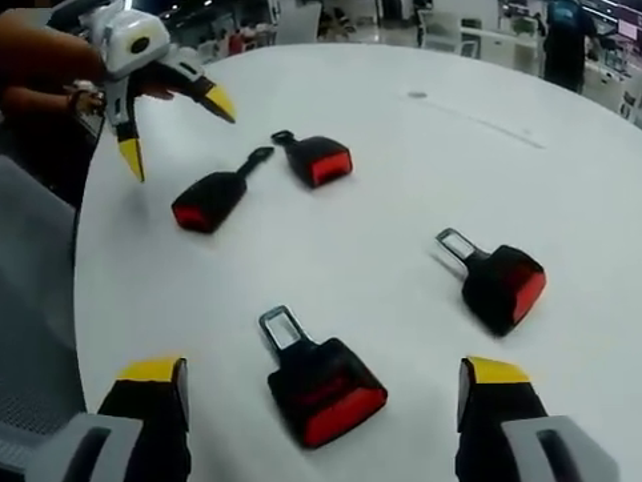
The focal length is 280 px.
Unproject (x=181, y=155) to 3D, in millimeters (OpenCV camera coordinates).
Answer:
(-236, -147, 423)

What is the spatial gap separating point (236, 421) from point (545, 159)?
1.477ft

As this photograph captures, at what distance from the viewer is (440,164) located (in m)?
0.295

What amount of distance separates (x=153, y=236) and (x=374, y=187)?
245 millimetres

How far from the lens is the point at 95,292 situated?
0.735 feet

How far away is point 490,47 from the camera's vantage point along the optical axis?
1.806 metres

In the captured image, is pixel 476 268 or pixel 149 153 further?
pixel 149 153

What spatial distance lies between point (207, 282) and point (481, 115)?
0.486 metres

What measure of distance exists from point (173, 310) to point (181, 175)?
242 mm

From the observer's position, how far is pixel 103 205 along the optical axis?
0.357 m

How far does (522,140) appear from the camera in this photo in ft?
1.078

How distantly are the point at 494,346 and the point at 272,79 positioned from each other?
0.844 meters

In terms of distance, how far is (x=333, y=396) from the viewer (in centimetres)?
11.9

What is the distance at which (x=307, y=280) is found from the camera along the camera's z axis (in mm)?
207

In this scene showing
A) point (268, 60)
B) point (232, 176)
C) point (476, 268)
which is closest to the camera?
point (476, 268)

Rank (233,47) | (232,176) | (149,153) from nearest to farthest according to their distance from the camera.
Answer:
(232,176) → (149,153) → (233,47)

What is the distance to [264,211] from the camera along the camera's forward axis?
0.273 m

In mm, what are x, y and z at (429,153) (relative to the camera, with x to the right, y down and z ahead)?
(132, -106, 314)

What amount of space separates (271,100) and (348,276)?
0.502 m

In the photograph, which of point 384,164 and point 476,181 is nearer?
point 476,181

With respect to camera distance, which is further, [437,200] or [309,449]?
[437,200]

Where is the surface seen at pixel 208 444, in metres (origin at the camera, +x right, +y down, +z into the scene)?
(-0.066, 0.121, 0.125)

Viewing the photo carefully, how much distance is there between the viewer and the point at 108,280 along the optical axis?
23.5 centimetres
